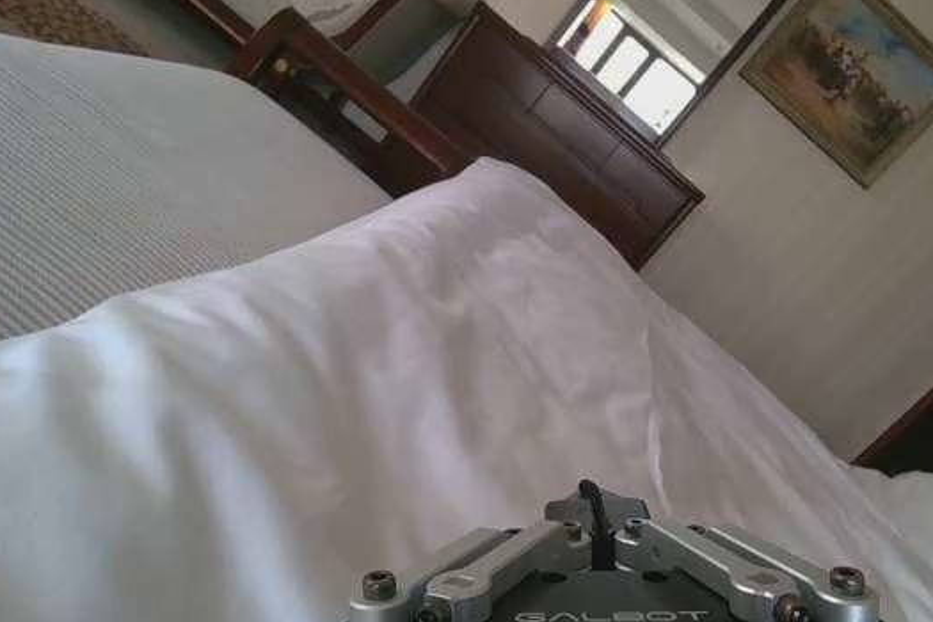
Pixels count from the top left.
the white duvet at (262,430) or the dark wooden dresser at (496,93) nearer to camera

The white duvet.

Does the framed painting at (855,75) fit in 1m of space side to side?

Yes.

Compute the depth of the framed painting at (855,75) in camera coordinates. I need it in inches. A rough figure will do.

122in.

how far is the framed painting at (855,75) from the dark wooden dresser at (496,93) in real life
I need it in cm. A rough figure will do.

161cm.

